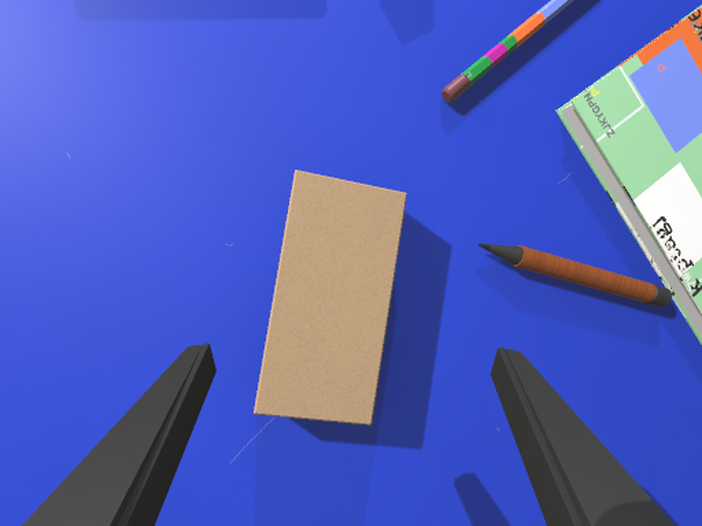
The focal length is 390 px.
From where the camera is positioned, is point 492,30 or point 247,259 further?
point 492,30

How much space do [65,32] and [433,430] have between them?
0.789 ft

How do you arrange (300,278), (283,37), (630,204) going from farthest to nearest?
(630,204) > (283,37) > (300,278)

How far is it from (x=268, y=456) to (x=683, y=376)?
0.227m

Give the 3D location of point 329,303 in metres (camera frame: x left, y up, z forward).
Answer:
(0.009, -0.016, 0.157)

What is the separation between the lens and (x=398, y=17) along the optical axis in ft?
0.622

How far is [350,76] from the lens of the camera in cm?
18.5

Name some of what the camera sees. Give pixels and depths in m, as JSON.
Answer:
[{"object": "pencil", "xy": [503, 49], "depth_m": 0.192}, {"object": "box", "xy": [331, 300], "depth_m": 0.157}, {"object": "pen", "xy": [582, 274], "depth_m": 0.193}]

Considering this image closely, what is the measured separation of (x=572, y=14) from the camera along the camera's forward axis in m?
0.208

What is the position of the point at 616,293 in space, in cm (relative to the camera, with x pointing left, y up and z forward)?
(-13.7, -1.6, 20.1)

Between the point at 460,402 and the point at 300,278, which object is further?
the point at 460,402

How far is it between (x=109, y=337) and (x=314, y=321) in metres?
0.087

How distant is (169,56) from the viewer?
0.170 meters

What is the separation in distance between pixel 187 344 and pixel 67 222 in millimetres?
70

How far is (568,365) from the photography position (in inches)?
7.97

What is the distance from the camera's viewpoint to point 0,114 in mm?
157

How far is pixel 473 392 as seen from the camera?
19.2 cm

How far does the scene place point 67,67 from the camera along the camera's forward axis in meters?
0.162
